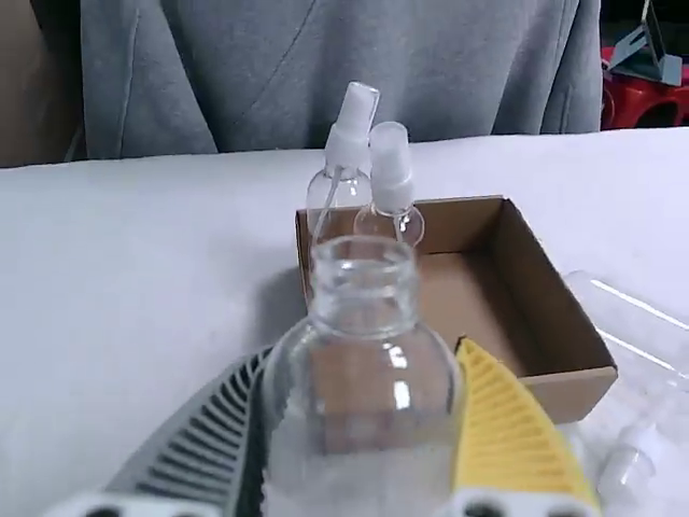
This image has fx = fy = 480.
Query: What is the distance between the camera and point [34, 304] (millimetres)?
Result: 333 millimetres
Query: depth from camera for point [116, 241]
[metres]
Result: 0.378 metres
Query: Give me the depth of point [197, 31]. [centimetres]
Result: 42.5 centimetres
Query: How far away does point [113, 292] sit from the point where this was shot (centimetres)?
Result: 34.2 centimetres
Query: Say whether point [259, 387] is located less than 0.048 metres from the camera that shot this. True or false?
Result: false
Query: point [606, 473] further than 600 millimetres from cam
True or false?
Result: false
